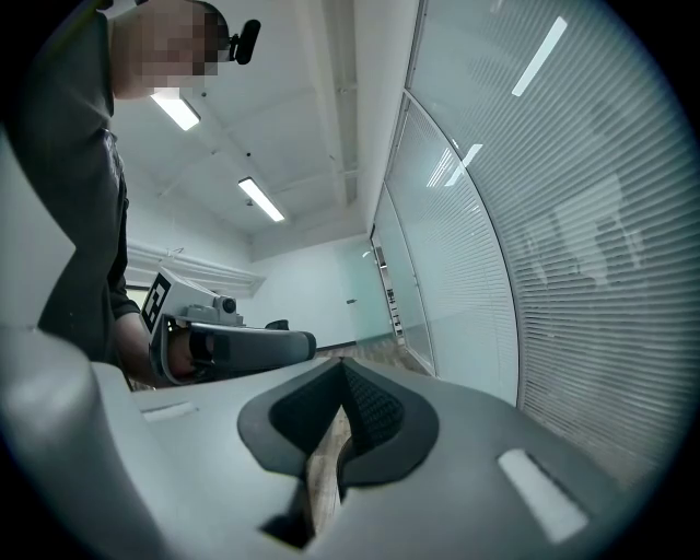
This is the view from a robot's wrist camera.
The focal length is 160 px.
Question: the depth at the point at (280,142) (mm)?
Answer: Seen from the camera, the point at (280,142) lies at a depth of 1955 millimeters.

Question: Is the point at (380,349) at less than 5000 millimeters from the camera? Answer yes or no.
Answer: Yes

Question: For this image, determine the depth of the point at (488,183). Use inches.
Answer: From where the picture was taken, the point at (488,183) is about 22.2 inches away.

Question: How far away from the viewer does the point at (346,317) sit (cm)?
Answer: Measured from the camera, the point at (346,317) is 378.6 centimeters away.

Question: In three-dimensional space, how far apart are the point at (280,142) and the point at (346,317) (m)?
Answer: A straight line from the point at (280,142) to the point at (346,317) would be 3.606 meters long.

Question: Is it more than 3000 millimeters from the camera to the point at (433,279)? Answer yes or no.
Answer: No

